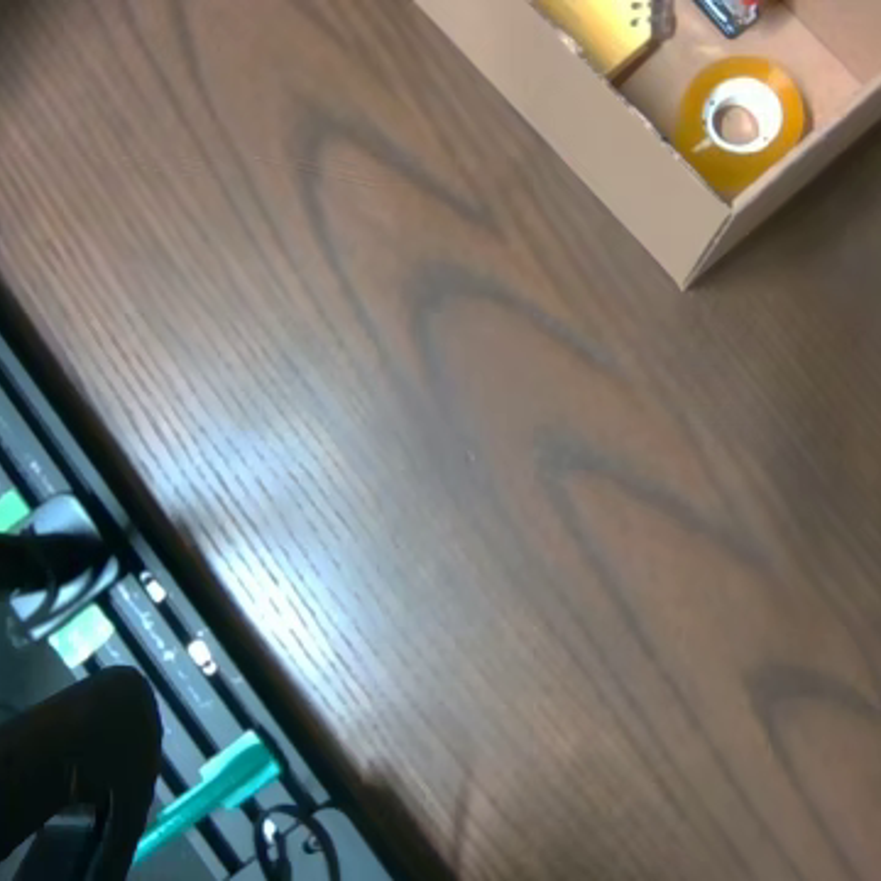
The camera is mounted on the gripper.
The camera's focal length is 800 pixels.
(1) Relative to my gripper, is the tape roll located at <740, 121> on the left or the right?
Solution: right
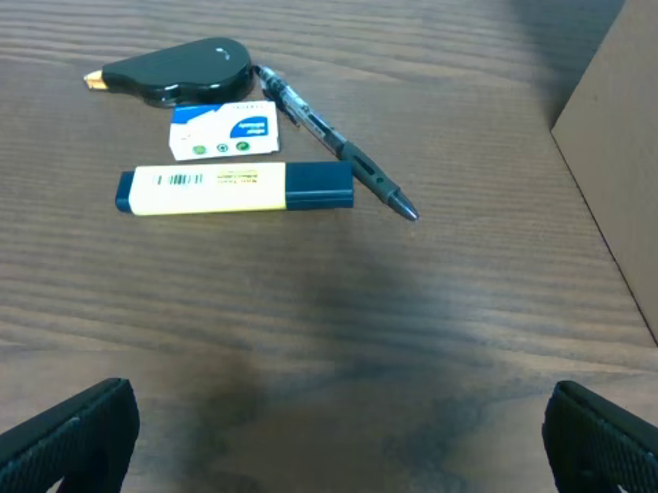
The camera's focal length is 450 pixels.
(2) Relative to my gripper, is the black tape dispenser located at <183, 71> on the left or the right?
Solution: left
